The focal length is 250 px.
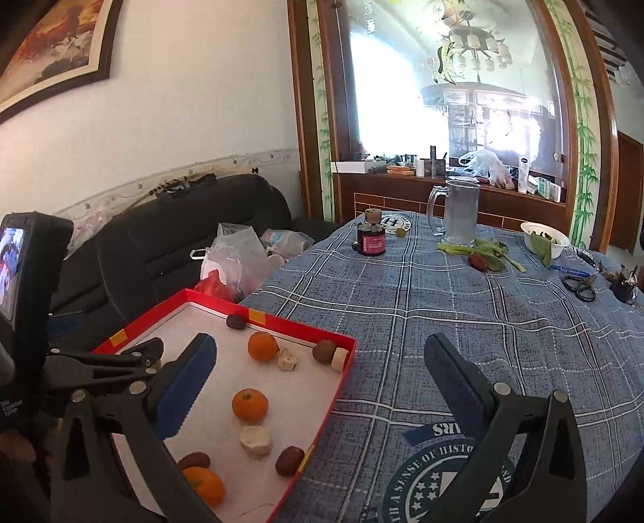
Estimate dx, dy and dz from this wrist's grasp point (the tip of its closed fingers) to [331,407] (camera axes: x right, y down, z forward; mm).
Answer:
(8, 74, 41)

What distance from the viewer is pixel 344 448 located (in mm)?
161

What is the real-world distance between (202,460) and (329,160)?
1.564m

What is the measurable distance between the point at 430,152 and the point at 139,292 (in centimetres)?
142.0

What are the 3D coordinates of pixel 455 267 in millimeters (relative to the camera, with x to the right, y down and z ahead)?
(252, 3, 411)

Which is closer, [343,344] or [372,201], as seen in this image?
[343,344]

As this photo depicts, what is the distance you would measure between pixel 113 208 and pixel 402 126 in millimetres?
1538

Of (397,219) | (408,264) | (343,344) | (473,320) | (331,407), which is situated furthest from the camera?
(397,219)

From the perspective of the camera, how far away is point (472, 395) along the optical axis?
0.201ft

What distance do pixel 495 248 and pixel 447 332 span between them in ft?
1.001

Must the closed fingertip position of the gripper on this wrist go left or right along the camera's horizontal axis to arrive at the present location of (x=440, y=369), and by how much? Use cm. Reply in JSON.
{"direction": "right", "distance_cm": 4.7}

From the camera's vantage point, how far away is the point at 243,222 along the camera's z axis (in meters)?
1.187

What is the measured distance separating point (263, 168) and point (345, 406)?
1.546 metres

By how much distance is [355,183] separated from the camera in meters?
1.256

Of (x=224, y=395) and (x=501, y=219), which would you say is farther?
(x=501, y=219)

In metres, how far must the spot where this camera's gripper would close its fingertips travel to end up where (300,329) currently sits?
0.147

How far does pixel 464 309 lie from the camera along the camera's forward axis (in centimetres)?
30.7

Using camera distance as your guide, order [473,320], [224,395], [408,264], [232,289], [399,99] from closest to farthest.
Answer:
1. [224,395]
2. [473,320]
3. [408,264]
4. [232,289]
5. [399,99]

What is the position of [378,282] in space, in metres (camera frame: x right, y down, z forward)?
(0.095, 0.027, 0.393)

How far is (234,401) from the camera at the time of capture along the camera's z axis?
176 mm

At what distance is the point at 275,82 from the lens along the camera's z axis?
1.328m

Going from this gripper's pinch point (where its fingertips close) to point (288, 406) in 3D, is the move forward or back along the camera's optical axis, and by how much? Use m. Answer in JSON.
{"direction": "forward", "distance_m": 0.069}

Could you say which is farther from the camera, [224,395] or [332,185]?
[332,185]

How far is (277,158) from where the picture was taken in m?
1.555

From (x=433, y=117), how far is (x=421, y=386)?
4.201 feet

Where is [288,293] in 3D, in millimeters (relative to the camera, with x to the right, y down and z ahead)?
(-47, 42, 372)

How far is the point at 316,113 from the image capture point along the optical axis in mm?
1358
